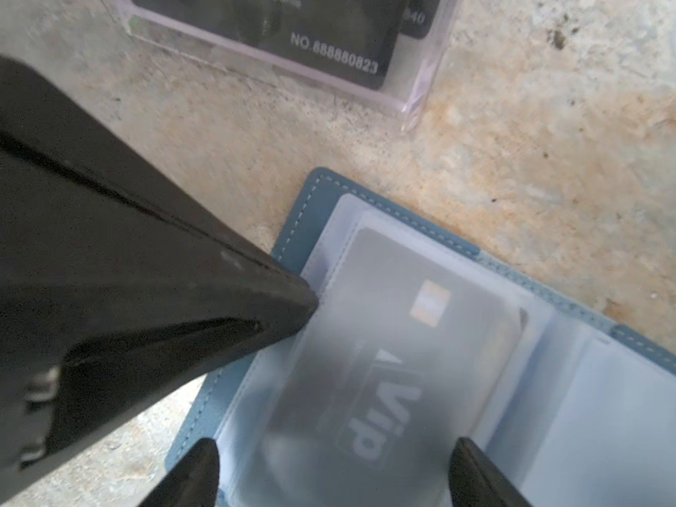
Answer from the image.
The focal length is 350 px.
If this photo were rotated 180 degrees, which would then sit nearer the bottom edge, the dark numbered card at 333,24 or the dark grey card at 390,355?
the dark numbered card
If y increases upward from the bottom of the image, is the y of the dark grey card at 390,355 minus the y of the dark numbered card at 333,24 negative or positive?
negative
